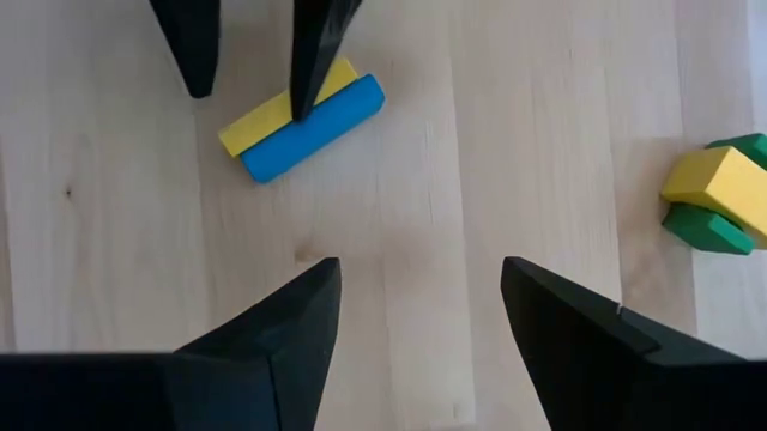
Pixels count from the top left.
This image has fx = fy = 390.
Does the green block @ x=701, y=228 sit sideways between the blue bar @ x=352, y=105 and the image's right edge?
yes
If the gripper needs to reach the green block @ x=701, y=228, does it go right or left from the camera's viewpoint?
right
